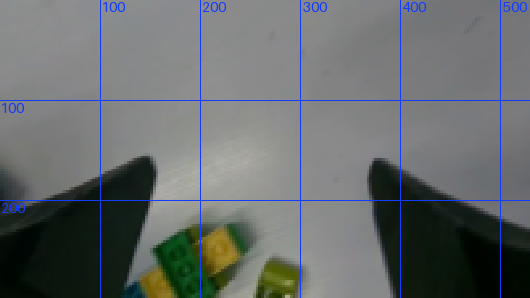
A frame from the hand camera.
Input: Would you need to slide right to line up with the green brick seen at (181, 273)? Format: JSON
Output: {"result": false}
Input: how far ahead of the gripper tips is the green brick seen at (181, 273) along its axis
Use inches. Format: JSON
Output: {"result_in": 1.0}
